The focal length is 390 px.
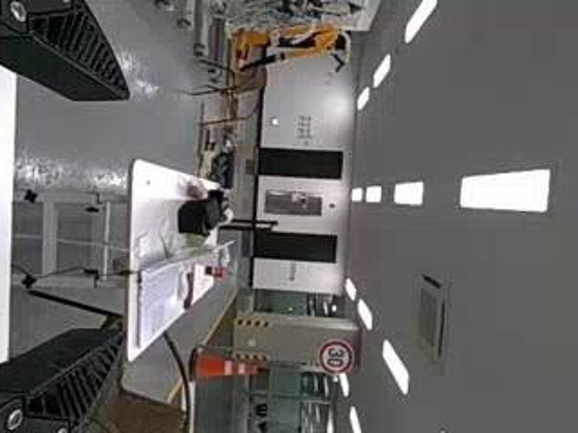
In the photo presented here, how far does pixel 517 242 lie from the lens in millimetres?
2759

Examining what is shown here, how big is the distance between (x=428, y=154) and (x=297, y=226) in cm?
538.6

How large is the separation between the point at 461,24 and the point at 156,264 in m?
3.971

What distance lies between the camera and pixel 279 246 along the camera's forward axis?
967.6cm

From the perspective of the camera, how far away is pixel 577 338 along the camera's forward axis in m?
2.174

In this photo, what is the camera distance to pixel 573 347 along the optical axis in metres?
2.199

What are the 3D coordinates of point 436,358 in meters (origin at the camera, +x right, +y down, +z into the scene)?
(1.489, 1.442, 4.017)

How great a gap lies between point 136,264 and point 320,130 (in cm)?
889.3

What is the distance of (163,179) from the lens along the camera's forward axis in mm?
1369

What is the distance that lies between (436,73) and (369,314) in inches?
168.08

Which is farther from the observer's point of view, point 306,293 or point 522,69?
point 306,293

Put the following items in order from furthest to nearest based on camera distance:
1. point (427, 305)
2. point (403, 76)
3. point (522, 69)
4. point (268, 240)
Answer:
point (268, 240) > point (403, 76) > point (427, 305) > point (522, 69)

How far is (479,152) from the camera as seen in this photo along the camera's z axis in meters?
3.377

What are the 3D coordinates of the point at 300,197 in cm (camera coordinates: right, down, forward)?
(27.9, -46.6, 966.0)

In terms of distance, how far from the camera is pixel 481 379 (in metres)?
3.146

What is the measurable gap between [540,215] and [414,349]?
2667 mm

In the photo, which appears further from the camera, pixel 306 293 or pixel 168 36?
pixel 306 293

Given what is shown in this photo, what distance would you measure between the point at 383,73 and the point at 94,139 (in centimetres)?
583.5

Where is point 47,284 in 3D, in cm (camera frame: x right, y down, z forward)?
(-73.5, 20.7, 115.7)

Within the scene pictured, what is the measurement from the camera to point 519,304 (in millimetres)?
2707

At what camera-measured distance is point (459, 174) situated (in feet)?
12.290

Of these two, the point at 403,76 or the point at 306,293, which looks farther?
the point at 306,293

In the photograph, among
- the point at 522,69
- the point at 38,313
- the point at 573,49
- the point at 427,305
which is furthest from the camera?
the point at 427,305
